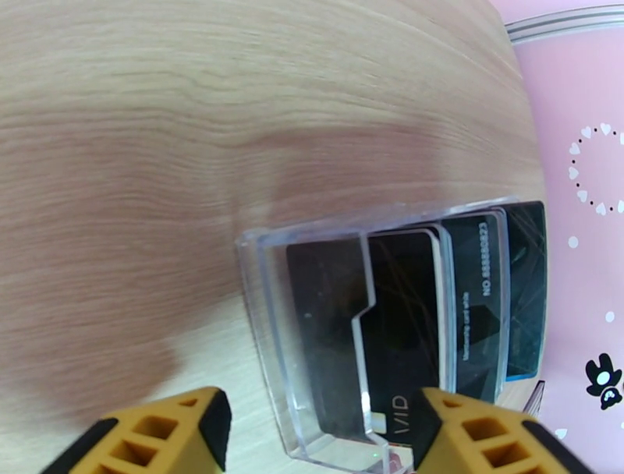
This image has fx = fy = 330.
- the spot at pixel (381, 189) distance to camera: 16.5 centimeters
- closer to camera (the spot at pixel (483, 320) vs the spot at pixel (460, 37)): the spot at pixel (483, 320)
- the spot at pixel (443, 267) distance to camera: 9.6 centimeters
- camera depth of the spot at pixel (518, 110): 35.8 centimeters
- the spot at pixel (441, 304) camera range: 9.5 centimeters
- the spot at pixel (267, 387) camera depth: 12.3 centimeters
